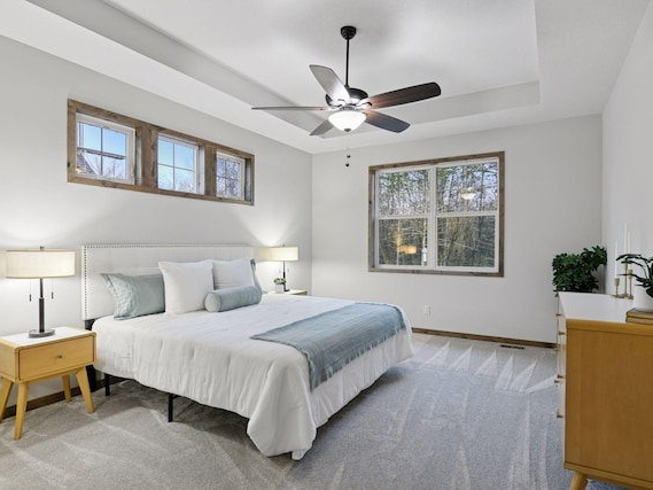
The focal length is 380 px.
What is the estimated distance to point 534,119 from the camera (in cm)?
427

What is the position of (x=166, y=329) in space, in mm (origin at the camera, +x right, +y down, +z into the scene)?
(-1133, 606, 2759)

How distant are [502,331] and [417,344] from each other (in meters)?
1.07

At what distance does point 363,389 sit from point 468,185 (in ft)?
10.3

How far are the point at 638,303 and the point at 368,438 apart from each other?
168 cm

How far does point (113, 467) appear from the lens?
2169 millimetres

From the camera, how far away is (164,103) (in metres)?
3.86

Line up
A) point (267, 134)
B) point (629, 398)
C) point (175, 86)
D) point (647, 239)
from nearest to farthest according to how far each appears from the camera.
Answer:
point (629, 398) → point (647, 239) → point (175, 86) → point (267, 134)

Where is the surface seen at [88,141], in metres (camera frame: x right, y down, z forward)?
(-2.05, -0.90, 3.38)

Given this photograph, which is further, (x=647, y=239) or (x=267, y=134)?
(x=267, y=134)

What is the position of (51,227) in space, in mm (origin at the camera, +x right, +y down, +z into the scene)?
(-2137, -134, 3047)

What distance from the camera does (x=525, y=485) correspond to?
6.31 ft

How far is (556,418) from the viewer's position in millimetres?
2631

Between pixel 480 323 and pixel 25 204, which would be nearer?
pixel 25 204

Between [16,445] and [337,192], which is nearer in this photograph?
[16,445]

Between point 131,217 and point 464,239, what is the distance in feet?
12.7

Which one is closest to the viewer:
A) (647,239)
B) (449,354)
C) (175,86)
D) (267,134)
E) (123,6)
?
(647,239)

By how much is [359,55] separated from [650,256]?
2.66m

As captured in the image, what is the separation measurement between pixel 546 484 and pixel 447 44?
3.16 meters

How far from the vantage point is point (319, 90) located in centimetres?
408

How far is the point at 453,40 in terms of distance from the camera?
307 cm

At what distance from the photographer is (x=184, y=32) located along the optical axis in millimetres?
3060

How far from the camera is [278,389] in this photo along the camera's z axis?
2.13 m
